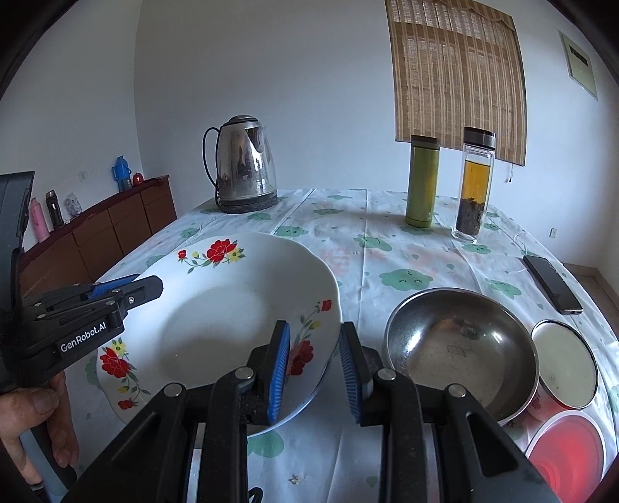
The camera sees point (x=173, y=94) at a depth of 1.51 metres.
Point (x=414, y=115) is at a depth of 1.36 metres.
Of point (x=234, y=147) and point (x=378, y=279), the one with the larger depth is point (x=234, y=147).
Point (x=342, y=373) and point (x=234, y=147) sit about 0.54 metres from each other.
Seen from the camera, point (x=342, y=373) lies at a depth of 0.19 metres.
The depth at point (x=155, y=228) is 1.94 metres.
The distance of point (x=378, y=279) from point (x=203, y=168) is about 2.11 metres.
A straight line from point (x=414, y=115) to point (x=155, y=228) would be 2.45 metres long.
